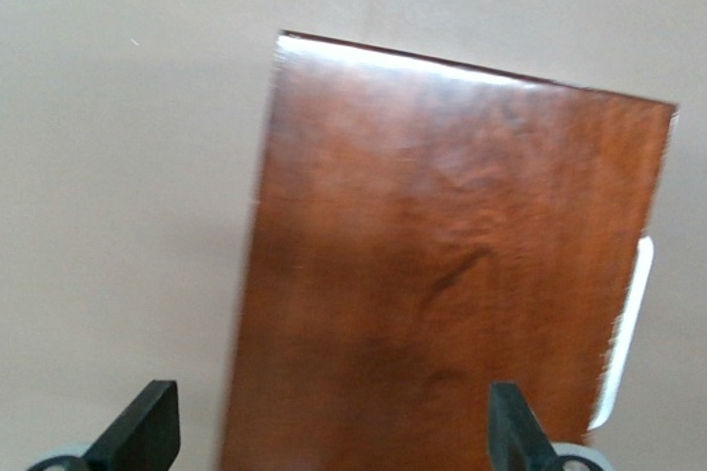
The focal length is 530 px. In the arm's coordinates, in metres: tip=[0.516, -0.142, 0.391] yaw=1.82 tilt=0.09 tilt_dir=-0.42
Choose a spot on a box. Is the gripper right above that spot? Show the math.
Box: pixel (443, 275)
Going straight down, the gripper lands at: (368, 246)
Gap right in the picture: about 0.050 m
Gap up in the picture: about -0.020 m
Picture right, in the arm's axes = (cos(yaw), sin(yaw)) = (cos(1.82), sin(1.82)) = (-0.247, 0.969)
Picture up, in the arm's axes = (-sin(yaw), cos(yaw)) = (-0.969, -0.247)
Move = gap right * picture right + gap up * picture up = 0.050 * (-0.247, 0.969) + (-0.020) * (-0.969, -0.247) = (0.007, 0.053) m
Goal = tip + move = (0.516, -0.142) + (0.007, 0.053) = (0.523, -0.089) m
Distance to move = sqrt(0.007^2 + 0.053^2) = 0.053 m
Lined up (within 0.02 m)? 0.053 >= 0.02, so no
